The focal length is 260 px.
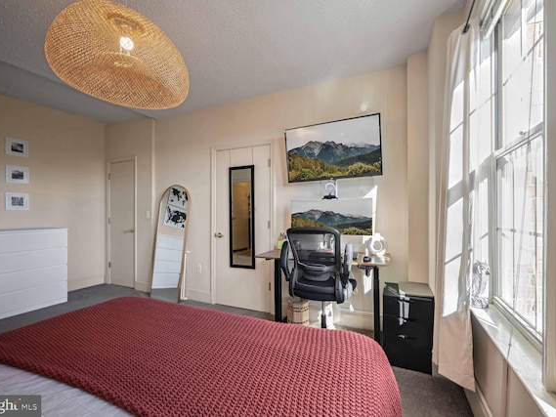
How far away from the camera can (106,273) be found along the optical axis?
4762mm

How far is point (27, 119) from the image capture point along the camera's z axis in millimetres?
3832

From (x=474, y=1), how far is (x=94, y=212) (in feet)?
18.3

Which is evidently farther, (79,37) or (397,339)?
(397,339)

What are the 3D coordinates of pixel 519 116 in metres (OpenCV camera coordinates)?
(1.28, -0.49, 1.33)

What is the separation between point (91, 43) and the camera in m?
1.29

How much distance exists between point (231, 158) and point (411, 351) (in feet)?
9.84

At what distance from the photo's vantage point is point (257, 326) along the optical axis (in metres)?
1.44

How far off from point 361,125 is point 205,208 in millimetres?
2417

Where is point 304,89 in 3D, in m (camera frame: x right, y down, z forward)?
(0.33, -1.46, 3.17)

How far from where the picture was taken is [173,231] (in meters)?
4.10

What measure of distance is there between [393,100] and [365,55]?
1.81ft

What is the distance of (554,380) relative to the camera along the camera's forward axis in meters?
0.84

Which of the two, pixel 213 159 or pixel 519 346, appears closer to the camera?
pixel 519 346

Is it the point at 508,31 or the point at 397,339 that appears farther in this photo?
the point at 397,339

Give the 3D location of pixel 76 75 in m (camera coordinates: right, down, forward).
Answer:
(-1.08, -0.72, 1.44)

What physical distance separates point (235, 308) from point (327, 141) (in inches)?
97.7

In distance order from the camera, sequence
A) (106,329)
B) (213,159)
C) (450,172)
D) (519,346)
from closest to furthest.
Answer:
(519,346) → (106,329) → (450,172) → (213,159)

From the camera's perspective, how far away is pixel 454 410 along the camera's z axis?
5.47ft

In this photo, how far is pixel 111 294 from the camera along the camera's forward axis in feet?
13.6

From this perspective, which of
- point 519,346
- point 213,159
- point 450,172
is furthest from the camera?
point 213,159

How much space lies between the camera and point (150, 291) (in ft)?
13.6

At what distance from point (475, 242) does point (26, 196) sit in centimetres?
534
